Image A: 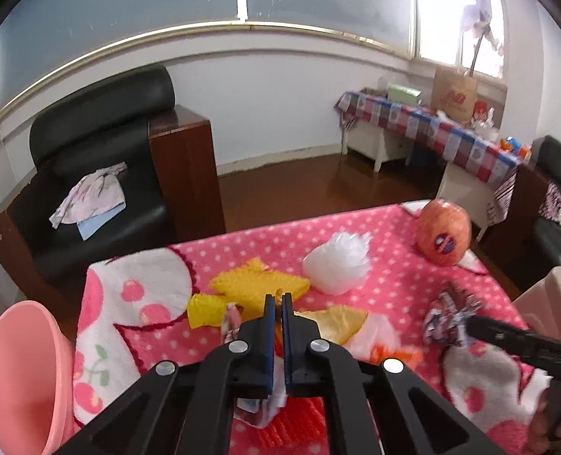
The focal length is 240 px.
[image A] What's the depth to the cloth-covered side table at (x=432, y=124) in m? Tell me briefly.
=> The depth is 1.016 m.
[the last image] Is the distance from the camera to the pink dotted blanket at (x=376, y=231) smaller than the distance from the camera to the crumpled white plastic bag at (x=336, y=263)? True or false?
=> False
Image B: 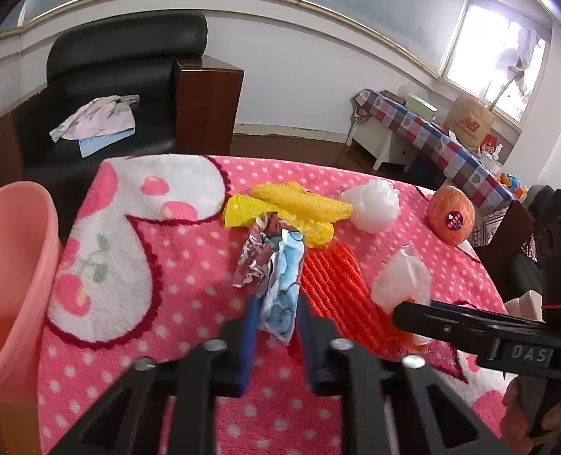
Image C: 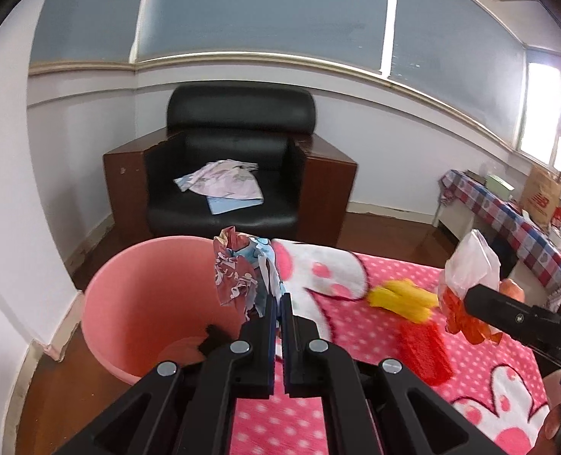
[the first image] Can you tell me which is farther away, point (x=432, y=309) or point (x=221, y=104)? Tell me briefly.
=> Point (x=221, y=104) is the more distant one.
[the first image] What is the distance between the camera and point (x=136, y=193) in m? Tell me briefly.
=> Roughly 0.678 m from the viewpoint.
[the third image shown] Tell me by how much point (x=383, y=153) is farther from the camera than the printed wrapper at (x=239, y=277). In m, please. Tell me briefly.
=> Looks like 1.322 m.
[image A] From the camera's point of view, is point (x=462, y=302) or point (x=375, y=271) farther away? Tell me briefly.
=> Point (x=375, y=271) is more distant.
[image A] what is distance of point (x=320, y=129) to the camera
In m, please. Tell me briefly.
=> The camera is 1.658 m from point (x=320, y=129).
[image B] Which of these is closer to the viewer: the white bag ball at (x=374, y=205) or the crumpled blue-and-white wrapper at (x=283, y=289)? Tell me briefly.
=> Should be the crumpled blue-and-white wrapper.
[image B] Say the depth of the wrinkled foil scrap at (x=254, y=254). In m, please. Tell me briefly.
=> Roughly 0.153 m from the viewpoint.
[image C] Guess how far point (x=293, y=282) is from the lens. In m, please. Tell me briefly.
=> Approximately 0.320 m.
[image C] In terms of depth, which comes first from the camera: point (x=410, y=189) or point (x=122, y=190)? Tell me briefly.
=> Looks like point (x=122, y=190).
